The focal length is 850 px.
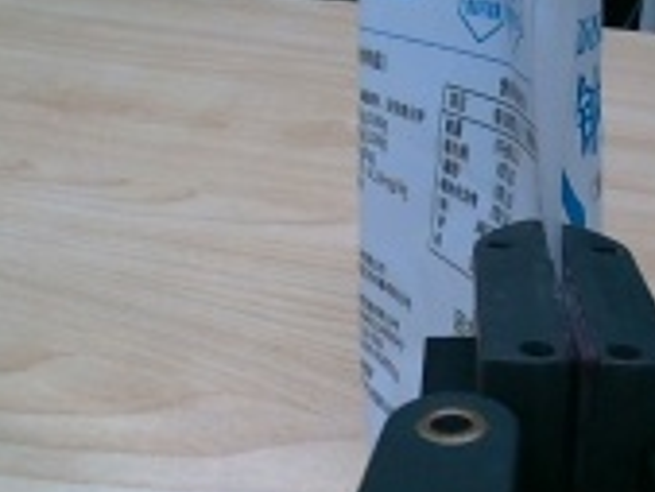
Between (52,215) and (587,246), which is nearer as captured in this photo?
(587,246)

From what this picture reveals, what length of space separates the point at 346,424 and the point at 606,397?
163mm

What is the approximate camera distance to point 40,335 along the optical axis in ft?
0.928

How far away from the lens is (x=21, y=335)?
0.284m

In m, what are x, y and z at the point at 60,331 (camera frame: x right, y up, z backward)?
(-0.083, -0.027, -0.284)

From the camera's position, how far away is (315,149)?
37.1 cm

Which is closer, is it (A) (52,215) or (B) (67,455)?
(B) (67,455)

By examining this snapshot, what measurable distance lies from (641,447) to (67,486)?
0.607 ft

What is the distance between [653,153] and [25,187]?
259 millimetres

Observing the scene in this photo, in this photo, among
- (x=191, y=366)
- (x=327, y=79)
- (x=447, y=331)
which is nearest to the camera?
(x=447, y=331)

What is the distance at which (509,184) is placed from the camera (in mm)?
122

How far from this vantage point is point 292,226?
0.321 meters

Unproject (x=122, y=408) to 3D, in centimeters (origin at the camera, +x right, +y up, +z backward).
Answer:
(-5.6, -4.6, -25.0)

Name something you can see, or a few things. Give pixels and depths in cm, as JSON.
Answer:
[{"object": "pouch", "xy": [451, 94], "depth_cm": 12.5}]

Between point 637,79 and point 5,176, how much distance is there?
0.956 feet

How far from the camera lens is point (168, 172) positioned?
14.47 inches

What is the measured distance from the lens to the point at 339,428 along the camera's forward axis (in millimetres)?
233

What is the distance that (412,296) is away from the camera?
14.8 centimetres
